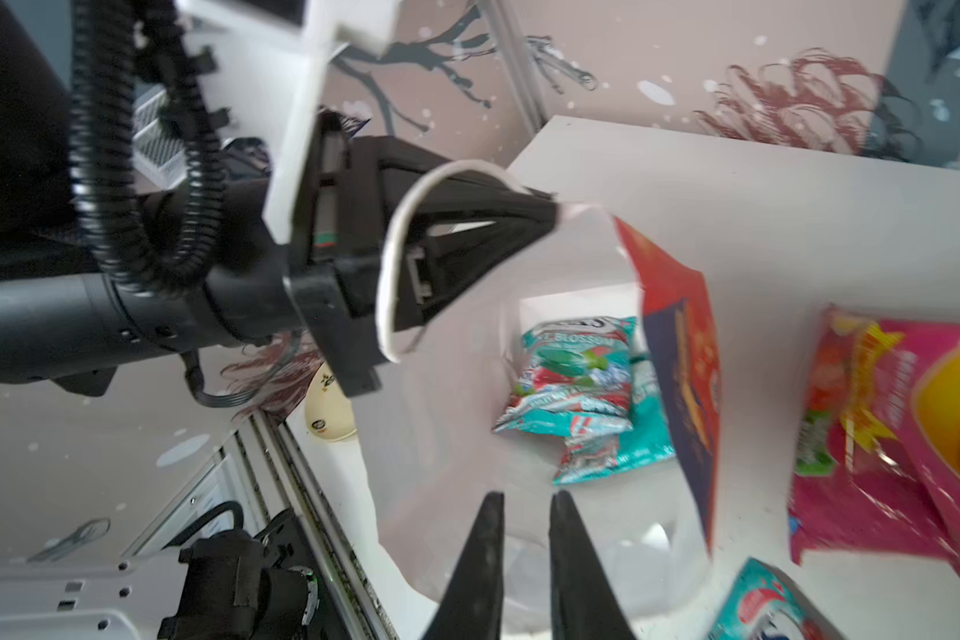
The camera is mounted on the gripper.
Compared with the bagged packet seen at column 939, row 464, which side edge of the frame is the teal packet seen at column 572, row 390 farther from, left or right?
Right
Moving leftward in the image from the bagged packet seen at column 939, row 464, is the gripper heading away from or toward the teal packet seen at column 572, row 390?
Toward
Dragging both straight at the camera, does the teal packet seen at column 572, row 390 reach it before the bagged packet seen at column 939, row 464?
No
